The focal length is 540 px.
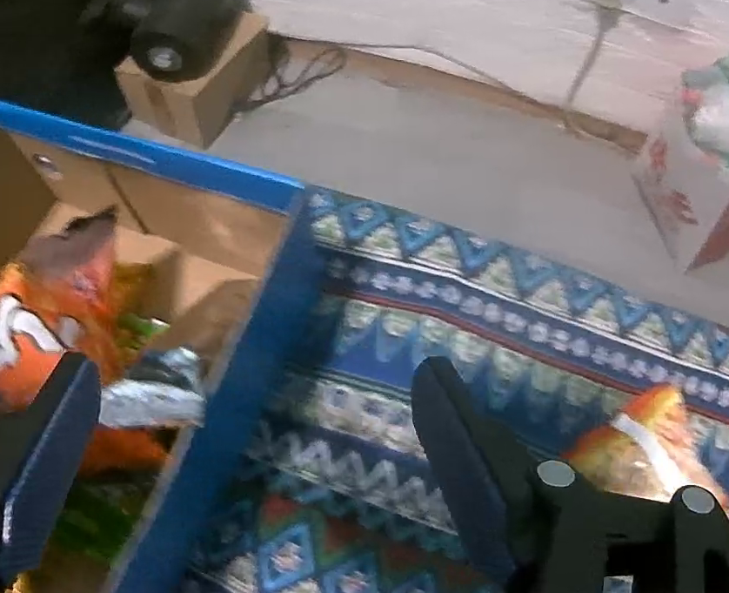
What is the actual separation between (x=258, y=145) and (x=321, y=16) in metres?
0.262

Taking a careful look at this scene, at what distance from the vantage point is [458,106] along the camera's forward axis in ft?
2.901

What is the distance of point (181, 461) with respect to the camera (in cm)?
18.0

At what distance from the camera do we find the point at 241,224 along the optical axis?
269 mm

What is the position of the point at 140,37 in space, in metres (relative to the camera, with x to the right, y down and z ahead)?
(-0.330, -0.393, 0.693)

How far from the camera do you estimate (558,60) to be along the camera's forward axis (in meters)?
0.769

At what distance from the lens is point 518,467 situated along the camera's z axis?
0.086 m

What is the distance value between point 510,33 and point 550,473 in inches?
32.59

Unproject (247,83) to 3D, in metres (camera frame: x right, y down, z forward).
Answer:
(-0.197, -0.372, 0.869)

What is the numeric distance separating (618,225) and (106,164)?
77.1 centimetres

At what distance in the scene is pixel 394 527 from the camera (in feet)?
0.860

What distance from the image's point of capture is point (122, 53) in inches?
30.34

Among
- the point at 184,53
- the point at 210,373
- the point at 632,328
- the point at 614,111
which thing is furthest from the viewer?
the point at 614,111

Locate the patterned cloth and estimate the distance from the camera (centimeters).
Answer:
(364, 580), 25.0 centimeters

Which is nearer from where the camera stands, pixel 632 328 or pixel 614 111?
pixel 632 328

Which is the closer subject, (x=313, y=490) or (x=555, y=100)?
(x=313, y=490)

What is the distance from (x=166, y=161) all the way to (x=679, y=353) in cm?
31.9

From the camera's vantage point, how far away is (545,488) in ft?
0.262
